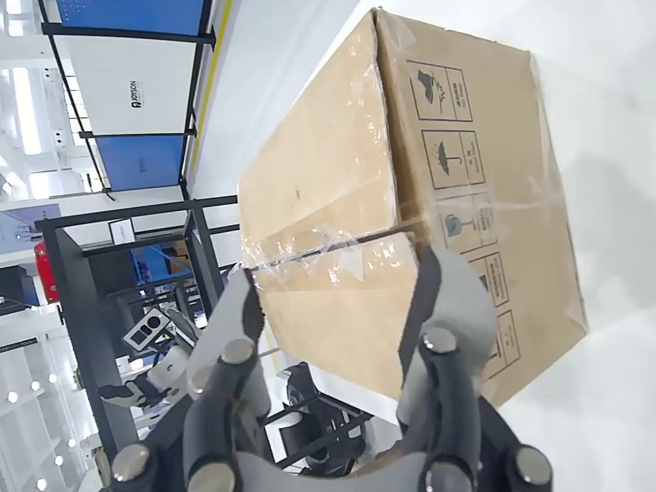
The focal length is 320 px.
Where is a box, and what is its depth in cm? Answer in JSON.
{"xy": [417, 136], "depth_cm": 16.9}
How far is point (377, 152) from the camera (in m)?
0.17
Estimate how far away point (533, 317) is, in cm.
21.9
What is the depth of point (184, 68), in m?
2.75
